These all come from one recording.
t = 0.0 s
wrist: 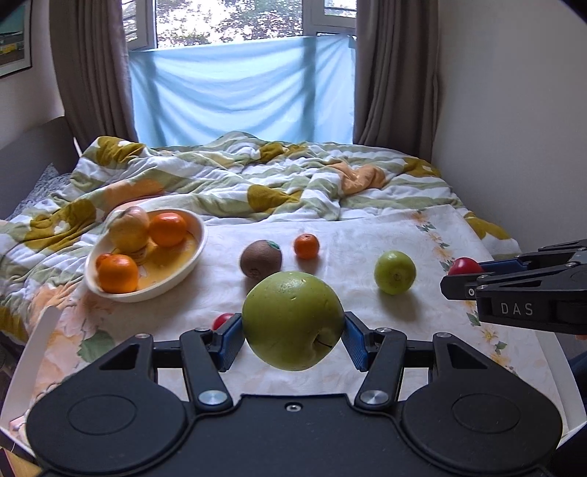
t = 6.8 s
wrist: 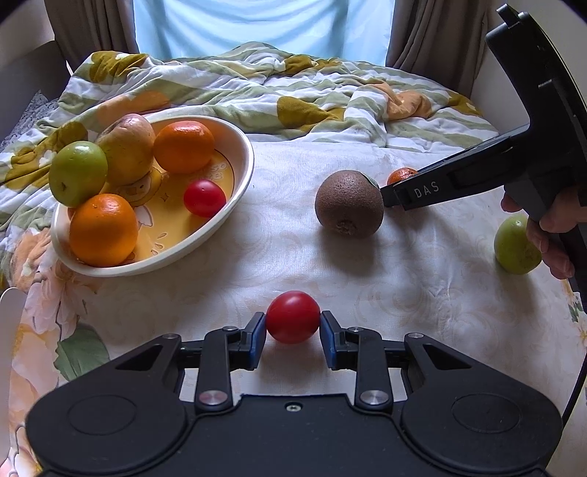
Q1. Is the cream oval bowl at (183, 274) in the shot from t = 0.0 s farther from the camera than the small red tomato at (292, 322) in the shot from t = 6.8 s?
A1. Yes

